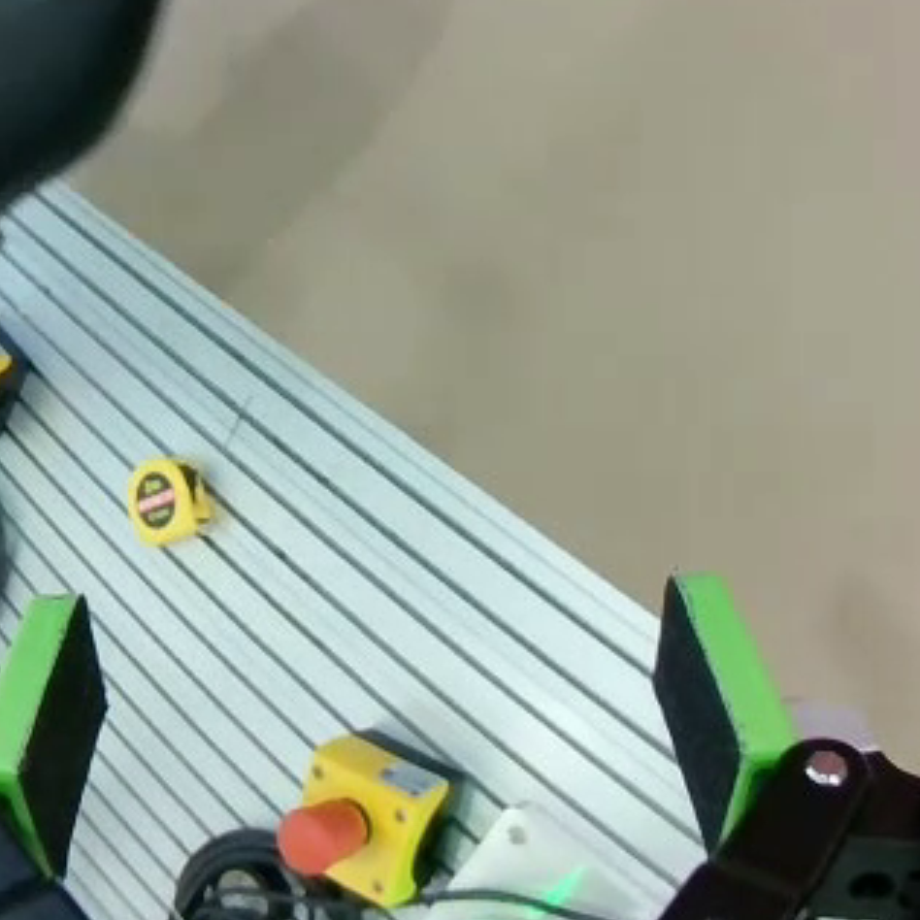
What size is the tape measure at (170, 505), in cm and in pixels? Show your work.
True span ≈ 5.8 cm
Edge pixels: (170, 458), (170, 542)
Span in pixels = 542 - 458 = 84 px
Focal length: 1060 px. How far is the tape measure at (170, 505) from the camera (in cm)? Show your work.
Distance = focal length * true span / span in pixels = 1060 * 5.8 / 84 = 73.2 cm
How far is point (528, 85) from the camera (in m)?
0.443
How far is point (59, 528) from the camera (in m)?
0.800
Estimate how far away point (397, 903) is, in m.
0.538
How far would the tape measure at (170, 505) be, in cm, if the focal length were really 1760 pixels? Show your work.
Distance = focal length * true span / span in pixels = 1760 * 5.8 / 84 = 121.5 cm
